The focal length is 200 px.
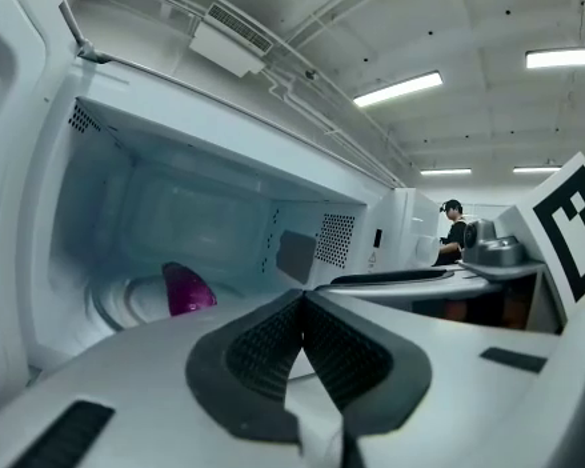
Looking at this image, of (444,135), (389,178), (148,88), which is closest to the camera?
(148,88)

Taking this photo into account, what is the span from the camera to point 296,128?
316.3 cm

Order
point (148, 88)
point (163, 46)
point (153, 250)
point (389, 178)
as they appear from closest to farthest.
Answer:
point (148, 88)
point (153, 250)
point (163, 46)
point (389, 178)

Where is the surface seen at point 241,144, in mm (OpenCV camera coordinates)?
(-39, -66, 140)

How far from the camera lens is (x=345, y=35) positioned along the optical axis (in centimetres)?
182.6

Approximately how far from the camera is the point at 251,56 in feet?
5.93

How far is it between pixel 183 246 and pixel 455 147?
5567 mm

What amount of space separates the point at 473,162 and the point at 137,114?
20.409 ft

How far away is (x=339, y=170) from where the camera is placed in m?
0.19

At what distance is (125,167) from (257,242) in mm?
292

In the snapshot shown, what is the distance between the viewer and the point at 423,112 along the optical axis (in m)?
3.02

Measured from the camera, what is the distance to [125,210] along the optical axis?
306mm

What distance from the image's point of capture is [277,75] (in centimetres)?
219.0

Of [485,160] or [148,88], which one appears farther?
[485,160]

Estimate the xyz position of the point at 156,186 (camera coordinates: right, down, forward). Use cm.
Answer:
(-25.5, -8.1, 33.0)

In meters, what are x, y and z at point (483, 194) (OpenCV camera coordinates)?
(4.708, -0.783, 3.735)

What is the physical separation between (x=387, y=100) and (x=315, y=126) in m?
1.49

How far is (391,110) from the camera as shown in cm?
325.0

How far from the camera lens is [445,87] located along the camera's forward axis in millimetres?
2197

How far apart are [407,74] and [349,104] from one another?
1223 millimetres

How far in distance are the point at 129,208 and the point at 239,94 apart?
114.75 inches

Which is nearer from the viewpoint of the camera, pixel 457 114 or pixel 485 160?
pixel 457 114
